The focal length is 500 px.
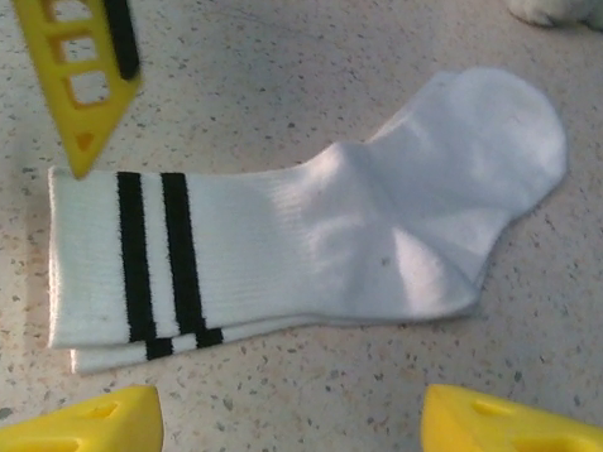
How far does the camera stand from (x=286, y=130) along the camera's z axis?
252mm

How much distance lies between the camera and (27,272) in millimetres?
183

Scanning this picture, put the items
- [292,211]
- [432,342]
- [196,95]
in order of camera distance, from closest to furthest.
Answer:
[432,342] < [292,211] < [196,95]

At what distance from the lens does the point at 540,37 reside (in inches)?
14.20

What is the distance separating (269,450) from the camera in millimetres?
169

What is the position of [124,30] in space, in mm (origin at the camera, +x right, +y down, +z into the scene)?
(-45, -50, 124)

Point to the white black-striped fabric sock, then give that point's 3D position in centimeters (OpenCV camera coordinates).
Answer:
(295, 235), at (-0.3, 0.4, 21.9)

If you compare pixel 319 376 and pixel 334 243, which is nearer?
pixel 319 376

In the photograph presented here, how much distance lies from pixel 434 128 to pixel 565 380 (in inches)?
5.61

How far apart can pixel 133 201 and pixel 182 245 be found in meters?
0.03

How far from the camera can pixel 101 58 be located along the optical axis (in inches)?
4.97

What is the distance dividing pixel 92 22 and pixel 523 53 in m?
0.31

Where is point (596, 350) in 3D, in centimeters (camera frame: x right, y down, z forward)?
(13.1, 5.5, 22.3)

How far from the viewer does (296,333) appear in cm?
19.4

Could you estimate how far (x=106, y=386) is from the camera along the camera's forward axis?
6.60 inches

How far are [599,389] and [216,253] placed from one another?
17.2 cm

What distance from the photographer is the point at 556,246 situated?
9.89 inches

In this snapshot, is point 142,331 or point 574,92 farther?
point 574,92
